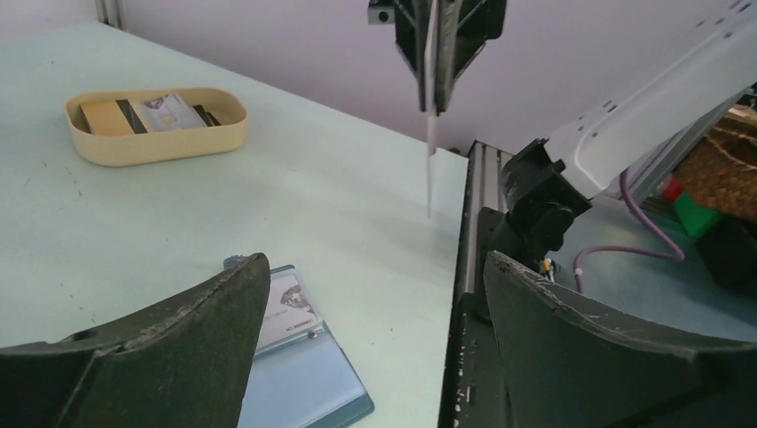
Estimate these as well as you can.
the tan tray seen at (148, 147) sideways correction	25 cm left
the tan tray distance along gripper axis	24 cm
